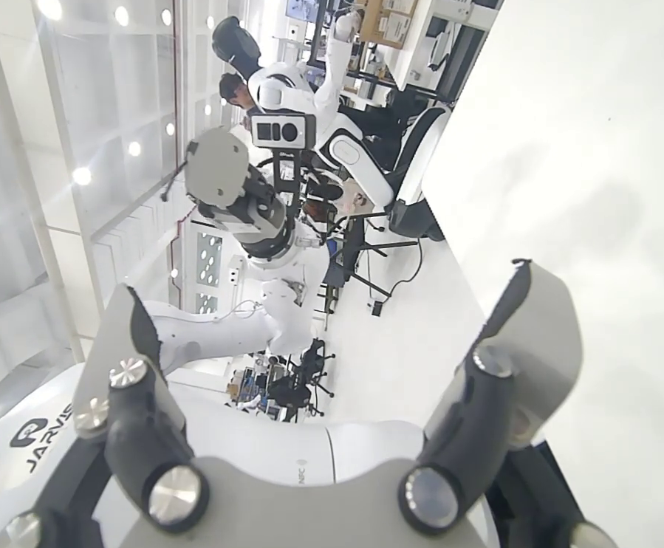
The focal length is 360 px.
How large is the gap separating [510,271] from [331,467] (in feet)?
1.013

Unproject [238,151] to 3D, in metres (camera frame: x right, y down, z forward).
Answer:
(-0.073, -0.098, 0.259)

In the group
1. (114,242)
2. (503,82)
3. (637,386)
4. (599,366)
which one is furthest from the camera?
(114,242)

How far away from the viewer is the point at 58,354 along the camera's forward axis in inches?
173.37

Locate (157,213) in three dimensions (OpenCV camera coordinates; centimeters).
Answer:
(-270.4, -96.3, 502.5)

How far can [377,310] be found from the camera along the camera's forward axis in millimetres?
3051

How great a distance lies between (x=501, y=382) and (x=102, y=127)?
526.3 centimetres

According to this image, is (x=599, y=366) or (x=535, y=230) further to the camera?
(x=535, y=230)

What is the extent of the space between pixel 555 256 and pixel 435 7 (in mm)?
1450

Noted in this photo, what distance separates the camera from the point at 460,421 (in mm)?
69

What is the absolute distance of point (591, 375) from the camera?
0.757 ft

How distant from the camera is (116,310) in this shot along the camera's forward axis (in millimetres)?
99

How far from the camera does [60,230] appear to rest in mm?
3765

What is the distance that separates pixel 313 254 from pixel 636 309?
0.293 meters

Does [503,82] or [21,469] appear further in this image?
[503,82]

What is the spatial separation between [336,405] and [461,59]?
3.386 m

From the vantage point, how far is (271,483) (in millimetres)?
61

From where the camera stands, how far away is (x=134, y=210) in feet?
15.557

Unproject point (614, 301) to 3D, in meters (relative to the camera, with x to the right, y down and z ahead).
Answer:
(0.185, 0.018, 0.228)

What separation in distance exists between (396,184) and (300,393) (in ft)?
10.491

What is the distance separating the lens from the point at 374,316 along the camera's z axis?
3.122m

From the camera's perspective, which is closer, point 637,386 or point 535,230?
point 637,386

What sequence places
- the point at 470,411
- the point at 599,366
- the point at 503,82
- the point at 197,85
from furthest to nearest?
the point at 197,85 > the point at 503,82 > the point at 599,366 > the point at 470,411
